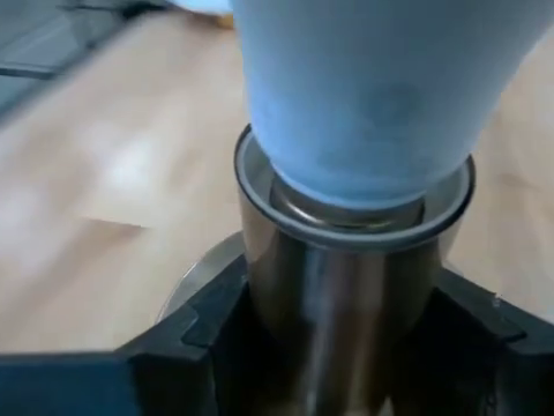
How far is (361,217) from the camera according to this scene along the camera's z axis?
6.0 cm

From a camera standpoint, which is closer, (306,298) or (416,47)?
(416,47)

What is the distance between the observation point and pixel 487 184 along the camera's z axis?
0.20m

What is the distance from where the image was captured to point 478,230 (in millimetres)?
180

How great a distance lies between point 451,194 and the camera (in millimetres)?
62

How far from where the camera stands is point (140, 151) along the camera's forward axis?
0.839 ft

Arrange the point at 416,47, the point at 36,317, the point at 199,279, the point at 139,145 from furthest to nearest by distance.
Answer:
1. the point at 139,145
2. the point at 36,317
3. the point at 199,279
4. the point at 416,47

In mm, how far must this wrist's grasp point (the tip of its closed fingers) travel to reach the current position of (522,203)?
142

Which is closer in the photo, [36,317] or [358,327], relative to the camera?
[358,327]

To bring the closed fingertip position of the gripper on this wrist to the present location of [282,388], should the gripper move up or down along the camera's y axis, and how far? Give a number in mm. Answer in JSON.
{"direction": "down", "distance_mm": 23}

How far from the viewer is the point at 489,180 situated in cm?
20.6

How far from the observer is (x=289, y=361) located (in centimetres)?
8.0

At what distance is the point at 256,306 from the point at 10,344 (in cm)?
13.8

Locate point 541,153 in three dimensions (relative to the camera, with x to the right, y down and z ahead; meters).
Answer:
(0.164, -0.034, 0.220)

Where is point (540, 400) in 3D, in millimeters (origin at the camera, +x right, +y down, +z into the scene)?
(37, 27, 50)

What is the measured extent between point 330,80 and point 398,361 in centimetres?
6.4

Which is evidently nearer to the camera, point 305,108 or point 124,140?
point 305,108

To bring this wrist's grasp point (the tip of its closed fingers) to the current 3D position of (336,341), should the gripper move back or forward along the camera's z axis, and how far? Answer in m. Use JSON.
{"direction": "back", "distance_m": 0.037}

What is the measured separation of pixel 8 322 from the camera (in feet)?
0.55

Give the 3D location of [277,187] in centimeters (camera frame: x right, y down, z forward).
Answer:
(0.0, -0.3, 6.4)

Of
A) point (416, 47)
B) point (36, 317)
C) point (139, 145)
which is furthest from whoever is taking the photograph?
point (139, 145)

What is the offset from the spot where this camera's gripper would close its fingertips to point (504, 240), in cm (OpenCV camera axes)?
(9.3, -0.3, 6.6)

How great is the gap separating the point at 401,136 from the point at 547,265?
15.8cm

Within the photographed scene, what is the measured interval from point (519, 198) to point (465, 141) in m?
0.17

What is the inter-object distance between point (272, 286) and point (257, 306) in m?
0.01

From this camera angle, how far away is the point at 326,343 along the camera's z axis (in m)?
0.07

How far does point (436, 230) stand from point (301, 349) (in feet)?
0.12
